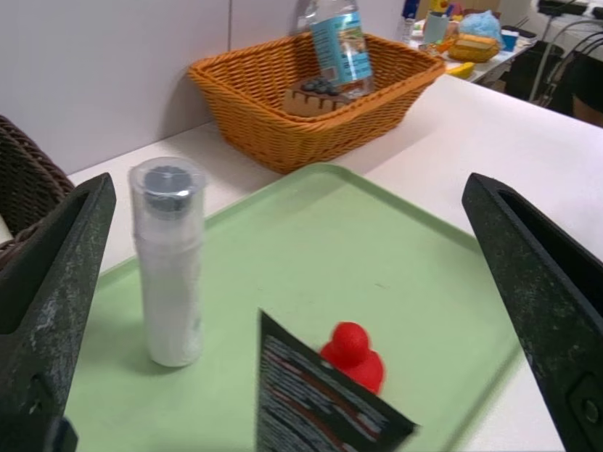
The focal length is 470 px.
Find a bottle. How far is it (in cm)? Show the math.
Position in the image: (333, 17)
Opposite edges: (313, 37), (360, 26)
Apparent size = sqrt((360 - 313)**2 + (37 - 26)**2) = 48 px
Real size ~ 5.8 cm
Distance = focal length * real size / apparent size = 470 * 5.8 / 48 = 56.8 cm
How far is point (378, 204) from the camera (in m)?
0.475
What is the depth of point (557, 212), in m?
0.487
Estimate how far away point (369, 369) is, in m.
0.302
